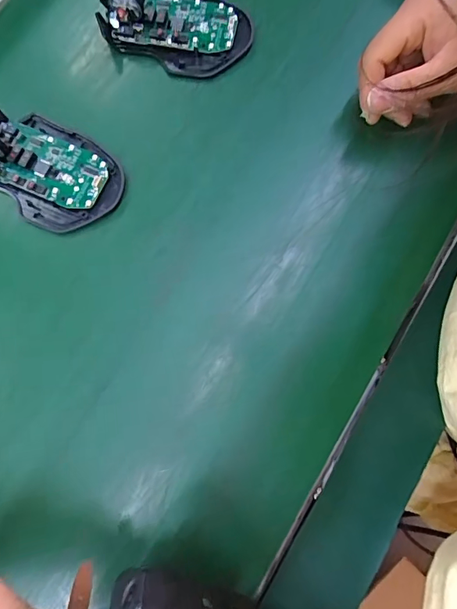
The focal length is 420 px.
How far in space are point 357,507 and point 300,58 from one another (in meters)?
0.33

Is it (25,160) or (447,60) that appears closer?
(447,60)

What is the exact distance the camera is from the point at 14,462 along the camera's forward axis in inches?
11.03

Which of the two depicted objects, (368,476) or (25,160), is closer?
(368,476)

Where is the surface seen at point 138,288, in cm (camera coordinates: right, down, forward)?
(-6.5, -1.2, 30.7)

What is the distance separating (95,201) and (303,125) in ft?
0.55

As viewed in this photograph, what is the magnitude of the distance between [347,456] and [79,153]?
28.1cm

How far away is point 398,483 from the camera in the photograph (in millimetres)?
256

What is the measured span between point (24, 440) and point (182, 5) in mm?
343

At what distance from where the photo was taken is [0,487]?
0.28 meters

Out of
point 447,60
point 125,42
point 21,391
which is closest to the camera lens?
point 447,60

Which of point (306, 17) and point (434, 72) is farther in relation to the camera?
point (306, 17)

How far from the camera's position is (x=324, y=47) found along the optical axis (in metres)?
0.33

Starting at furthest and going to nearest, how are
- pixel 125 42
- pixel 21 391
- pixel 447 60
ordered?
pixel 125 42 → pixel 21 391 → pixel 447 60

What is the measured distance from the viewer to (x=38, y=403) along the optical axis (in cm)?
29.1

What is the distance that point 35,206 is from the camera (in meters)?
0.31

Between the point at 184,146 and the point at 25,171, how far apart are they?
0.375 feet

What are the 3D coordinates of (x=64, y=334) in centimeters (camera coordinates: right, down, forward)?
(-11.5, 2.1, 30.0)

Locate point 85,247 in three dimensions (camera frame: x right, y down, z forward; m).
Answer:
(-0.099, -0.040, 0.296)

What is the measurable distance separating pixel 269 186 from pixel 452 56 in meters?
0.14

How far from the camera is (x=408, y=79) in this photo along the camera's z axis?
26.1 cm

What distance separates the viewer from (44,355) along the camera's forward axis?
0.974ft

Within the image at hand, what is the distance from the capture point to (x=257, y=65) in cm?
32.5
